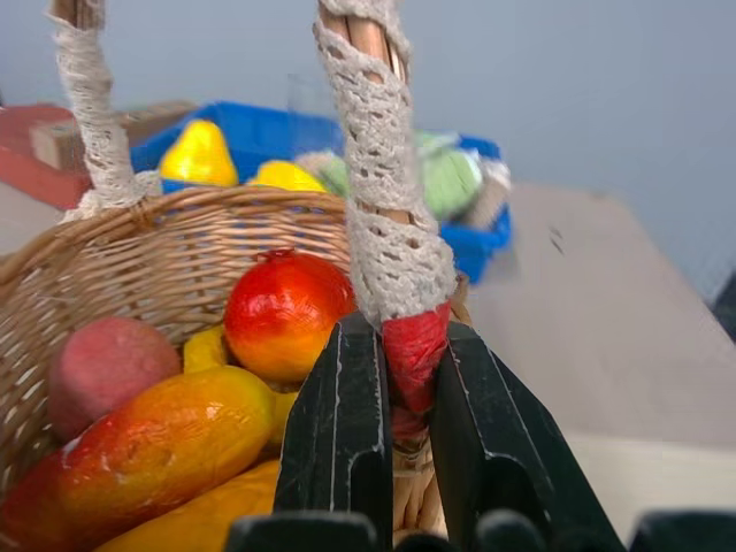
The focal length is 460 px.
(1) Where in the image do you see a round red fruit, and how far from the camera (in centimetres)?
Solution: [286, 313], 21.3 centimetres
